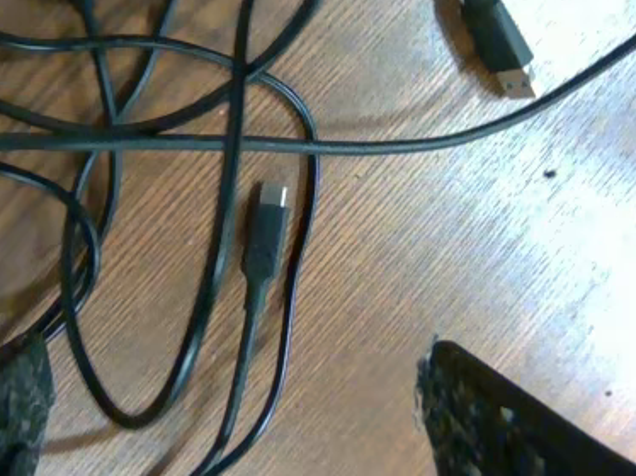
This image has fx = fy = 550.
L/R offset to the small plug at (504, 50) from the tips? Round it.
right by 3 inches
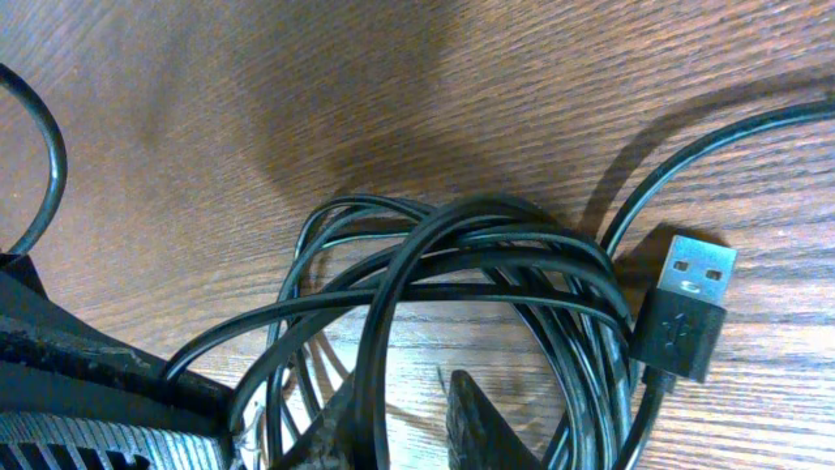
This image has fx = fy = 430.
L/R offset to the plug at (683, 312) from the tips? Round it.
right by 2 inches
